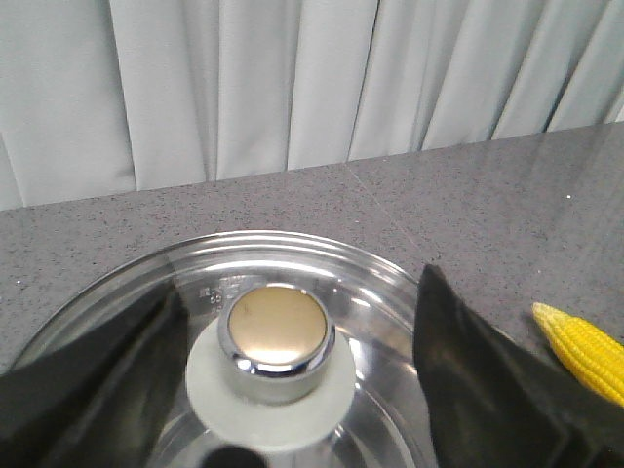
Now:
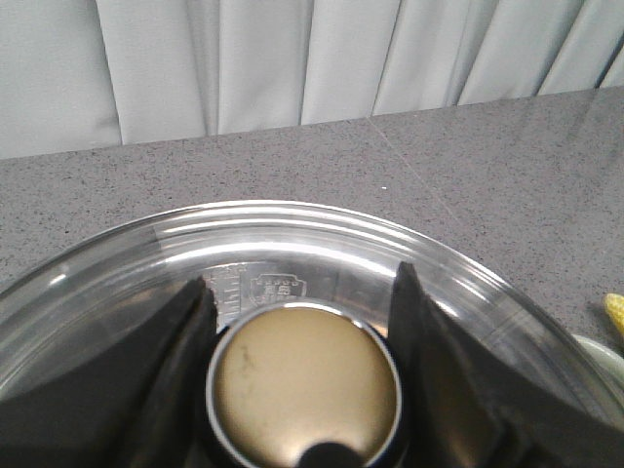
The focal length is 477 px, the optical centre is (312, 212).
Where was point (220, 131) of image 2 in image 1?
[219, 177]
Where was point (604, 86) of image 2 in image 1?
[549, 130]
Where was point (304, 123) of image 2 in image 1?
[290, 168]
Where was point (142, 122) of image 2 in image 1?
[154, 171]
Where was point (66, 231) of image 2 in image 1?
[94, 263]
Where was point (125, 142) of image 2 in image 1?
[139, 189]
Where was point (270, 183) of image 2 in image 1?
[261, 220]
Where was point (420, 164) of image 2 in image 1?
[388, 201]
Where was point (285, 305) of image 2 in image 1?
[268, 285]
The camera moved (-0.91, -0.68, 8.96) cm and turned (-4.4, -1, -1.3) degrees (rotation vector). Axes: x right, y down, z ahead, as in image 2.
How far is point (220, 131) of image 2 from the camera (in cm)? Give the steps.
In image 1: (219, 177)
Lens distortion: small
With the camera's turn undone = (219, 177) rotated by (4.4, 1, 1.3) degrees = (228, 138)
Shift in x = 228 − 220 = 8 px, too small to triangulate
Depth ≈ 50.8 cm
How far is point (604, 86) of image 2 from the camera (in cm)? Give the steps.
In image 1: (549, 130)
Lens distortion: small
With the camera's turn undone = (549, 130) rotated by (4.4, 1, 1.3) degrees = (566, 96)
Shift in x = 566 − 604 = -38 px
Pixels from centre = 566 − 312 = 254 px
Depth = (focal length × move right − pixels from centre × move ahead) / shift = (477 × (-0.91) − 254 × 8.96) / (-38) = (-434.07 − 2275.84) / (-38) = -2709.91 / (-38) = 71.3 cm
